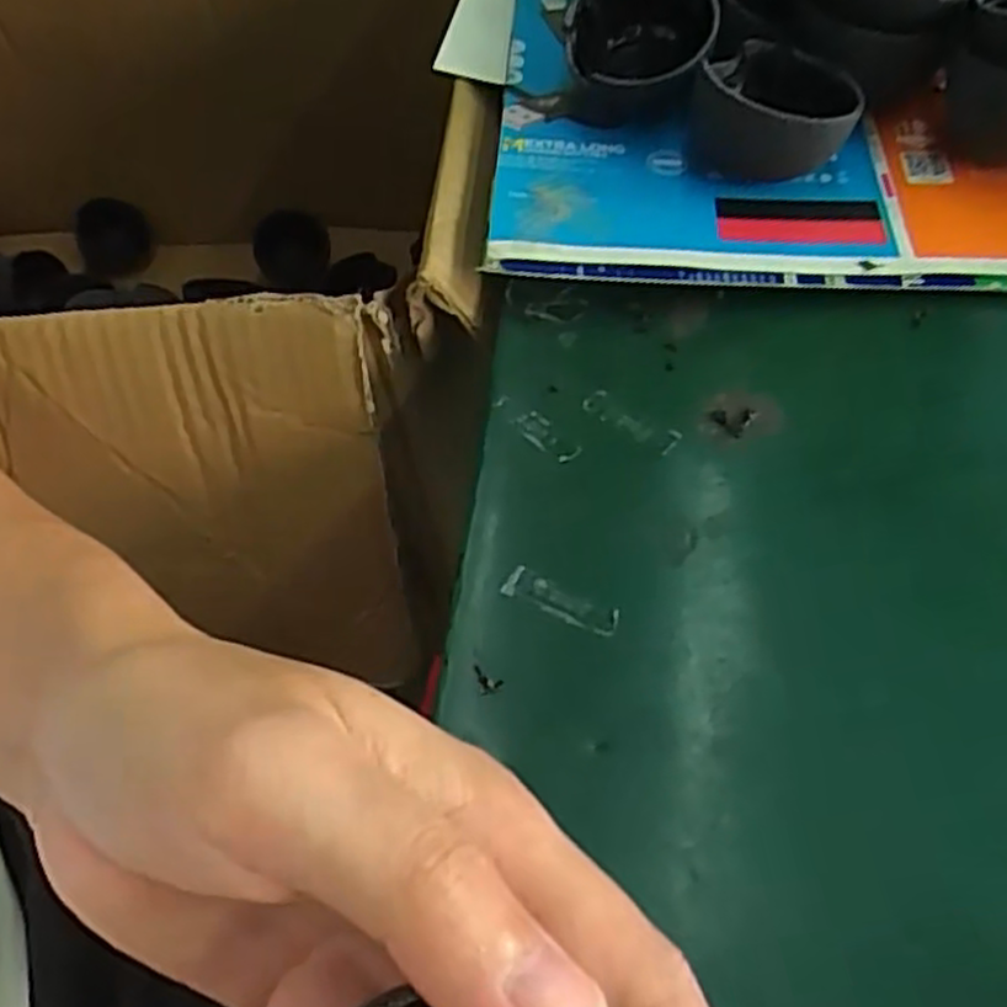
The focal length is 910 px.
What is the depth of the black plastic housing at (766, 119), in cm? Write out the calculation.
Endpoints: (689, 111), (863, 111)
Actual size ≈ 6.5 cm
Size in pixels = 863 − 689 = 174 px
Distance = focal length × actual size ÷ size in pixels = 910 × 6.5 ÷ 174 = 34.0 cm
